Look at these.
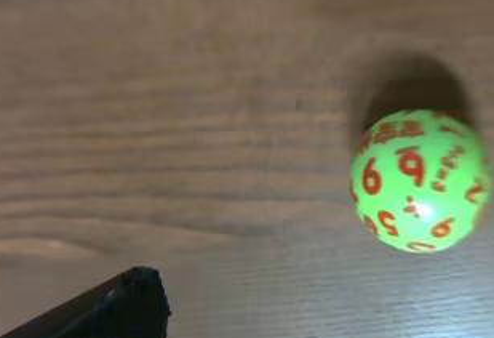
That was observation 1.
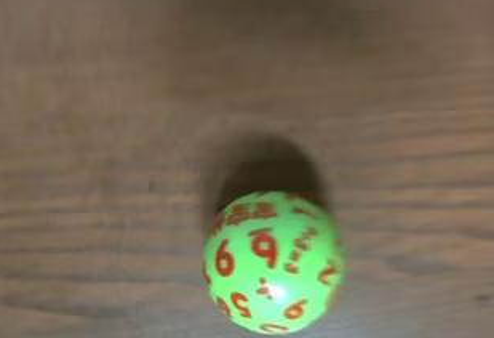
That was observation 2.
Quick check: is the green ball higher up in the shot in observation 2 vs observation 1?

no

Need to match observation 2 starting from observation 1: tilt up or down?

up

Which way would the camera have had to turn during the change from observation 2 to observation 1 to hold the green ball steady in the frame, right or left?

right

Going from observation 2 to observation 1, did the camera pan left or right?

left

